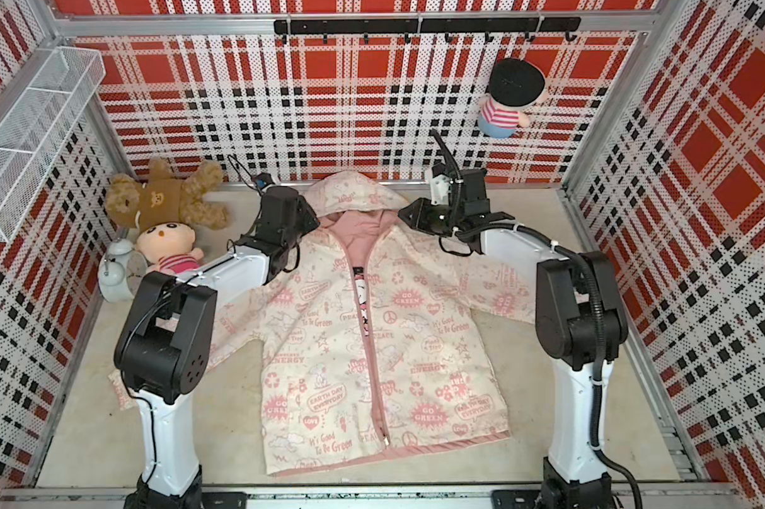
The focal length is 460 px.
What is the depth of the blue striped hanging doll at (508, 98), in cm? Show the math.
Physical size ≈ 16.8 cm
Edge pixels: (491, 137), (524, 60)
Size in the image = √((524 − 491)² + (137 − 60)²) = 84 px
Depth = focal length × physical size / size in the image = 460 × 16.8 / 84 = 92.0 cm
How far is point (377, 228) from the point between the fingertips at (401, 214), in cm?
11.3
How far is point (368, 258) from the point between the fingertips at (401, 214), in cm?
12.7
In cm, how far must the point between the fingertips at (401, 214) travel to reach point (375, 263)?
13.1
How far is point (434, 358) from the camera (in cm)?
92.6
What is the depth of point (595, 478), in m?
0.648
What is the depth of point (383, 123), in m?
1.154
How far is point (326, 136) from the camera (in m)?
1.179
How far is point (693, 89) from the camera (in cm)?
86.0
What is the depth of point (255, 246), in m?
0.742
